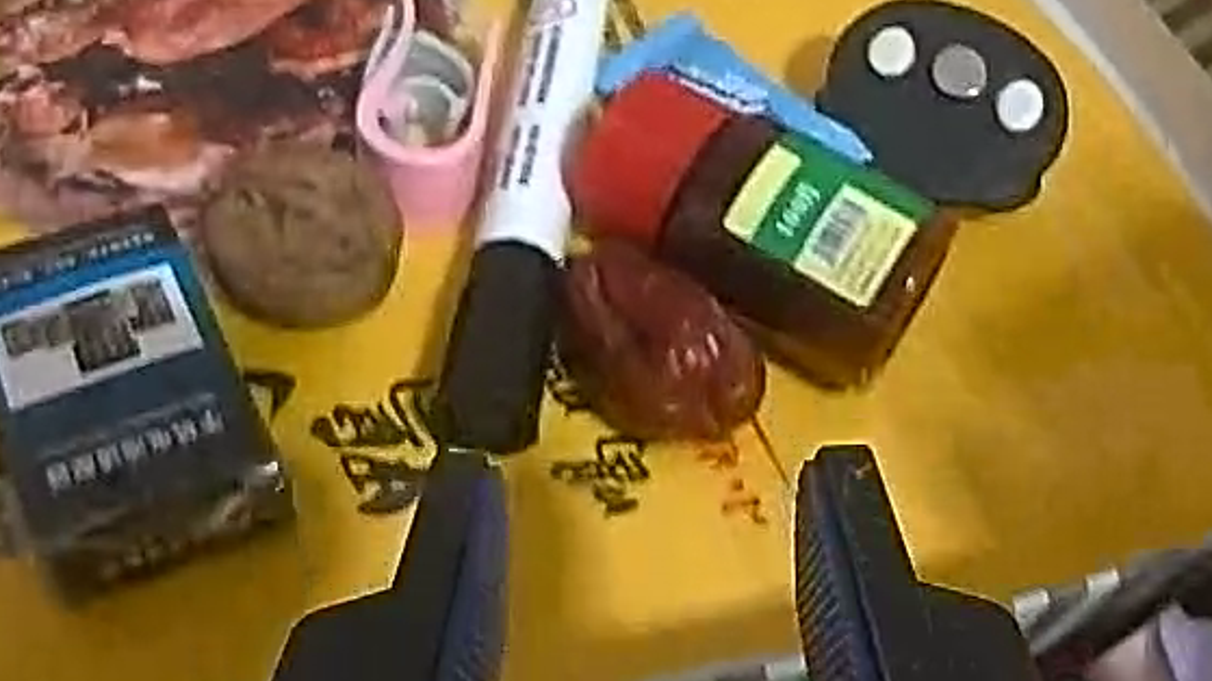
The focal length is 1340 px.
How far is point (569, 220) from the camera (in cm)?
21.2
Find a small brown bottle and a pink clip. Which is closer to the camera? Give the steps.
Small brown bottle: pixel (811, 246), depth ~ 19.4 cm
Pink clip: pixel (426, 109), depth ~ 22.5 cm
Comparison: 19.4 < 22.5
Closer: small brown bottle
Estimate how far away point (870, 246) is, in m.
0.19
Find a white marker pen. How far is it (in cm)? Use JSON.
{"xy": [497, 354], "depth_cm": 19.0}
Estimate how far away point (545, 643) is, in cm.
17.2
